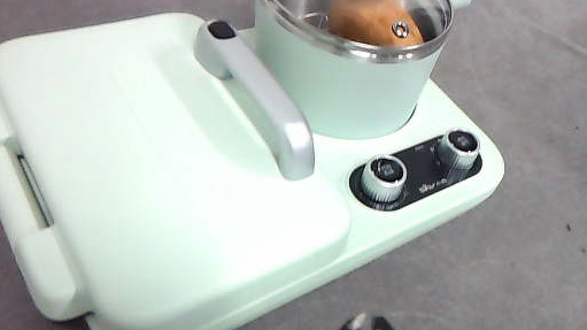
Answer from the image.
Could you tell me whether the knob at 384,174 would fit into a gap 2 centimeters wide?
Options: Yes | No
No

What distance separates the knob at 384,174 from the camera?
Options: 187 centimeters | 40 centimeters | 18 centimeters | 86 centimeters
40 centimeters

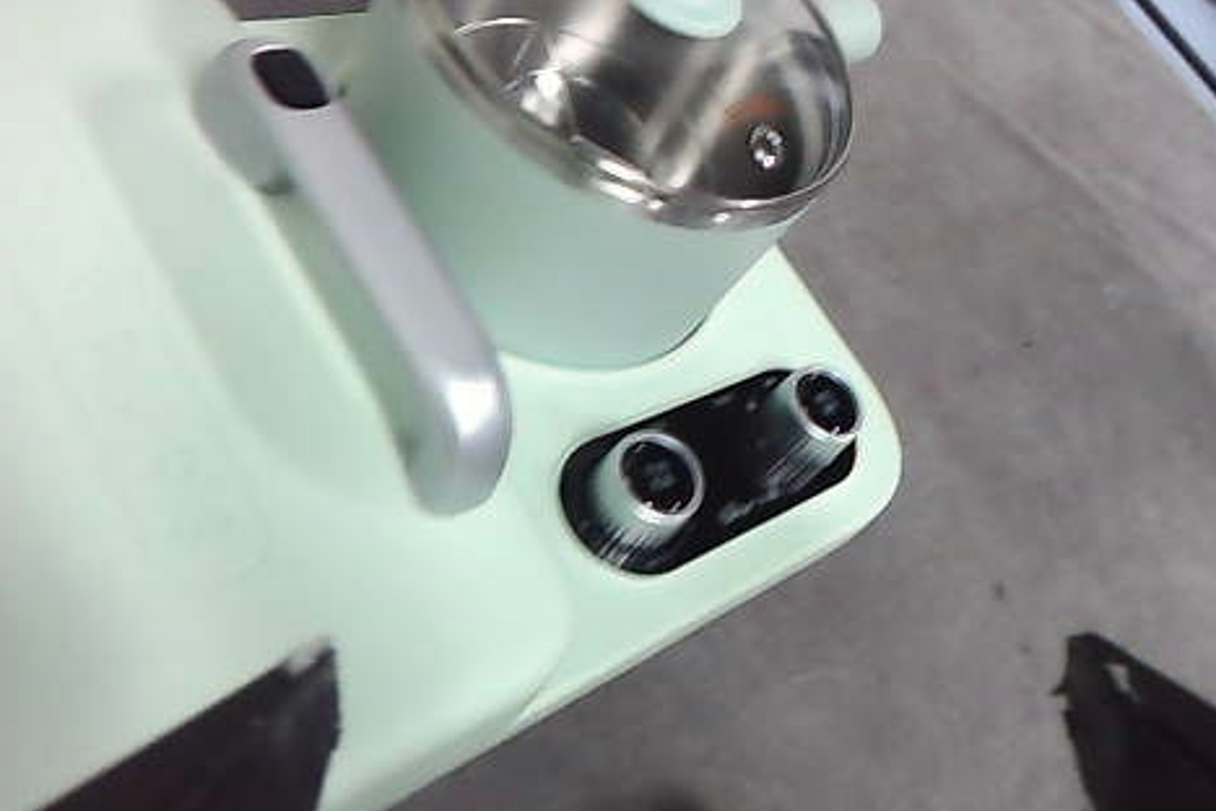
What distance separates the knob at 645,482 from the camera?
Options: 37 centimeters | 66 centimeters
37 centimeters

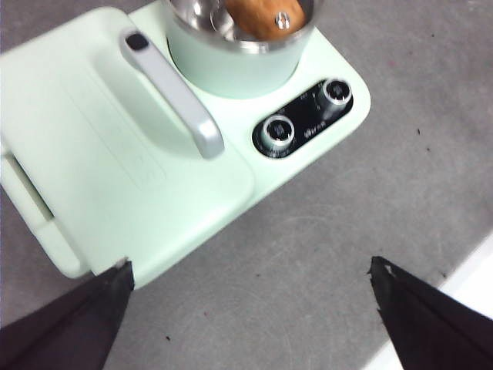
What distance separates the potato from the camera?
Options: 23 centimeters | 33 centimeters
33 centimeters

